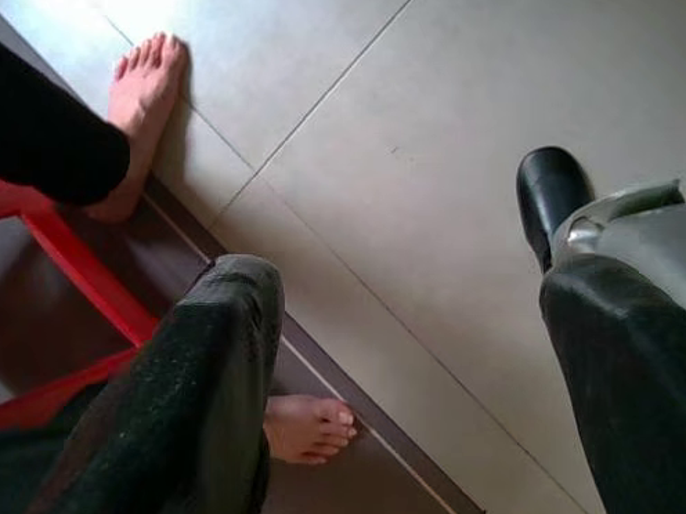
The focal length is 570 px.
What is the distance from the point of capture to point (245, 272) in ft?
0.301

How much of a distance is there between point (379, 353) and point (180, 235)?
0.282 meters

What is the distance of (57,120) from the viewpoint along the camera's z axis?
52.2 centimetres

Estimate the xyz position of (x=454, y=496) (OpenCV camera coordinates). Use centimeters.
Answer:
(13.9, 29.9, 68.7)

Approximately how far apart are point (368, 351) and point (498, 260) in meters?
0.191

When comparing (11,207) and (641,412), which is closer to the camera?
(641,412)

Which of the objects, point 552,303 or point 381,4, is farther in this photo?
point 381,4

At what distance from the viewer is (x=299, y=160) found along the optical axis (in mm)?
670

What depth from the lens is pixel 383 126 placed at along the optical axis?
64.4 centimetres

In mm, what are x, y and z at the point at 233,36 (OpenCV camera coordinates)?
(-133, -268, 683)

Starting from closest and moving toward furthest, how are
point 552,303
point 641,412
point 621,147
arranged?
point 641,412 → point 552,303 → point 621,147

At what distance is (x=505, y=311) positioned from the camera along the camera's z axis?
63.8 cm

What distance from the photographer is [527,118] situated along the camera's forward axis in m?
0.602

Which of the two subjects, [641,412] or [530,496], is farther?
[530,496]

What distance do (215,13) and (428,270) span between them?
40.6cm

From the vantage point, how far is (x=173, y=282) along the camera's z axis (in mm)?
711

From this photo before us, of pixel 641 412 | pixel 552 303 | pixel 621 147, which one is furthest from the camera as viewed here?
pixel 621 147

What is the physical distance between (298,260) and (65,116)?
284 millimetres

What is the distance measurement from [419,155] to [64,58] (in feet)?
1.576

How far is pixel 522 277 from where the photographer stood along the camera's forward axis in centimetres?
62.5

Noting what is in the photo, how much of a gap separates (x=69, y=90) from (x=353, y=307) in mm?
462

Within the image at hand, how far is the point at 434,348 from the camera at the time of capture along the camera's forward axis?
0.664 m

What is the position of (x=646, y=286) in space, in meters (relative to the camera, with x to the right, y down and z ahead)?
(0.043, 0.004, 0.077)
